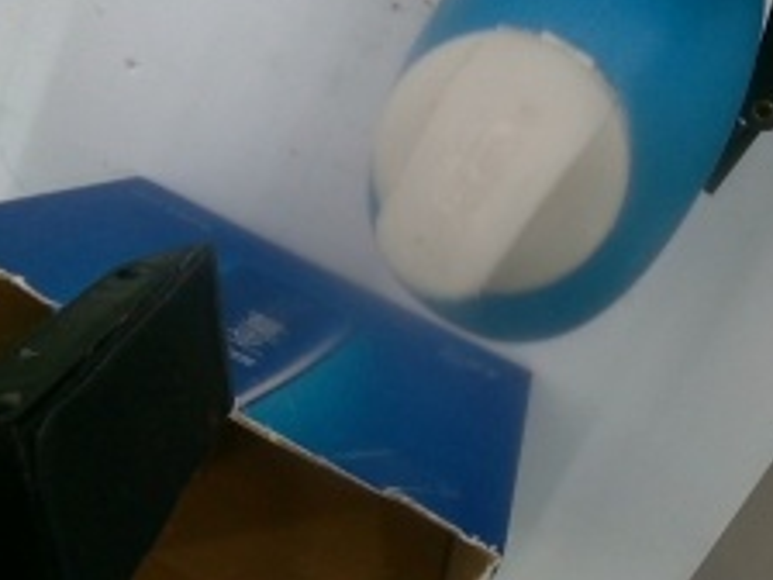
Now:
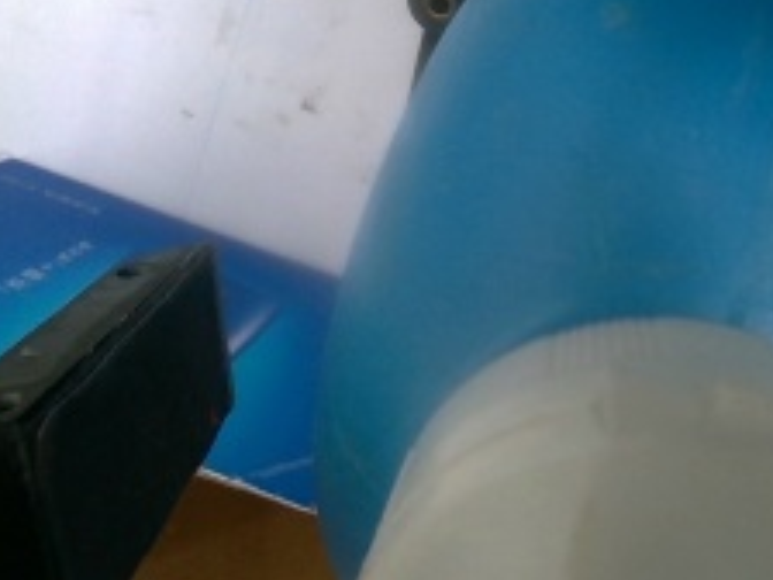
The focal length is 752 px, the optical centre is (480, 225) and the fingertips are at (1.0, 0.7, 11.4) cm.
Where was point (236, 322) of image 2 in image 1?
[320, 335]
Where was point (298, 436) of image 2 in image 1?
[370, 434]
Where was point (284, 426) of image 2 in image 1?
[356, 423]
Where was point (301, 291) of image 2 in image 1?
[375, 317]
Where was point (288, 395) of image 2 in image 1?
[361, 400]
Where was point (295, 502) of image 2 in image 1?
[371, 485]
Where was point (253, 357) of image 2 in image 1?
[329, 369]
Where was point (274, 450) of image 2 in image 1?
[351, 441]
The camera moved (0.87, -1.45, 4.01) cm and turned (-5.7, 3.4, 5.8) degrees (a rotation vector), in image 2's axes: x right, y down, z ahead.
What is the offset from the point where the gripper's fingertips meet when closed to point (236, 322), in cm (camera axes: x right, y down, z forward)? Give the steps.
In image 1: (320, 335)
Lens distortion: small
Without the rotation = (320, 335) rotated by (5.7, -3.4, -5.8) degrees = (283, 278)
Parallax in x = 283 - 236 = 47 px
Pixels from centre = 283 - 480 = -197 px
Depth = (focal length * move right - pixels from centre * move ahead) / parallax = (752 * 0.87 - (-197) * 4.01) / 47 = (654.24 - (-789.97)) / 47 = 1444.21 / 47 = 30.7 cm
Right of the camera = (x - centre x) * depth / focal length = (236 - 480) * 30.7 / 752 = -10.0 cm
Down from the camera = (y - centre y) * depth / focal length = (322 - 225) * 30.7 / 752 = 4.0 cm
Offset = (right, down, depth) - fingertips = (-10.0, 4.0, 30.7) - (1.0, 0.7, 11.4) = (-11.0, 3.3, 19.3) cm
Is that point where the fingertips would close? no
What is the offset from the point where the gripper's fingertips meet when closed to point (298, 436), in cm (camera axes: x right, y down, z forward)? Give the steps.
In image 1: (370, 434)
Lens distortion: small
Without the rotation = (370, 434) rotated by (5.7, -3.4, -5.8) degrees = (345, 369)
Parallax in y = 369 - 436 = -67 px
Pixels from centre = 369 - 225 = 144 px
Depth = (focal length * move down - pixels from centre * move ahead) / parallax = (752 * (-1.45) - 144 * 4.01) / (-67) = (-1090.4 - 577.44) / (-67) = -1667.84 / (-67) = 24.9 cm
Right of the camera = (x - centre x) * depth / focal length = (298 - 480) * 24.9 / 752 = -6.0 cm
Down from the camera = (y - centre y) * depth / focal length = (436 - 225) * 24.9 / 752 = 7.0 cm
Offset = (right, down, depth) - fingertips = (-6.0, 7.0, 24.9) - (1.0, 0.7, 11.4) = (-7.0, 6.3, 13.5) cm
Is that point where the fingertips would close? no
